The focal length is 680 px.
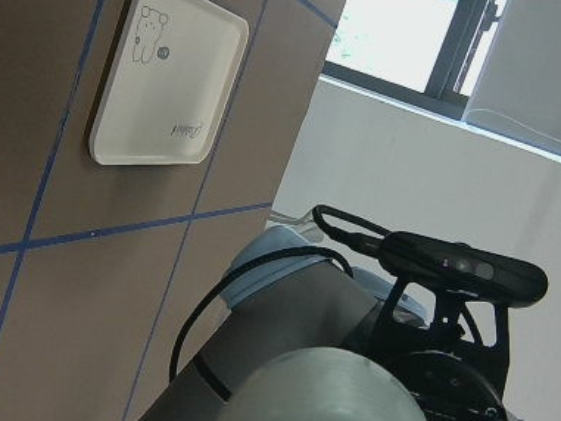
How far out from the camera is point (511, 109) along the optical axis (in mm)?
2558

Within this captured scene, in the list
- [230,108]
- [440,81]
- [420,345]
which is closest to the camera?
[420,345]

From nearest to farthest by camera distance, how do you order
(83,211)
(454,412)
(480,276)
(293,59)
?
(454,412), (480,276), (83,211), (293,59)

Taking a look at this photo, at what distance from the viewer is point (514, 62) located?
8.346 feet

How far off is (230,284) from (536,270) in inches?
8.56

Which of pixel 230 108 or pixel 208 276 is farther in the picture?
pixel 208 276

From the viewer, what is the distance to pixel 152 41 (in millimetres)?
789

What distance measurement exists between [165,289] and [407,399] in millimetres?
967

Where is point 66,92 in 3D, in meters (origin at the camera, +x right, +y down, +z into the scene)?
(-0.217, -0.121, 0.686)

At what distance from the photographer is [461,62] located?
2724mm

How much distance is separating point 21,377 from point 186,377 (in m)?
0.442

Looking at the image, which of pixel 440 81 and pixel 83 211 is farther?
pixel 440 81

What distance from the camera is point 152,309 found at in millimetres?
1109

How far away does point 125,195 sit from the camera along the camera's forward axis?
0.882 m

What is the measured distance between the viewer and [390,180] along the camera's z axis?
8.422 ft

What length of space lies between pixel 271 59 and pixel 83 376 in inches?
22.92

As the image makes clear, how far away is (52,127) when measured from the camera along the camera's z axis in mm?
690

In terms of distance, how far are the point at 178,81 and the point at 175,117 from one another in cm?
5.3

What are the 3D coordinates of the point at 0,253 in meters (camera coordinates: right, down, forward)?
(-0.286, 0.044, 0.696)

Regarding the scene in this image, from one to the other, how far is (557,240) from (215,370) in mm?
2168

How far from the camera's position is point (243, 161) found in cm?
121.0

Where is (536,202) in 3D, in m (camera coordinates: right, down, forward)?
(0.895, -0.029, 2.408)

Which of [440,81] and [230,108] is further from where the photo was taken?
[440,81]
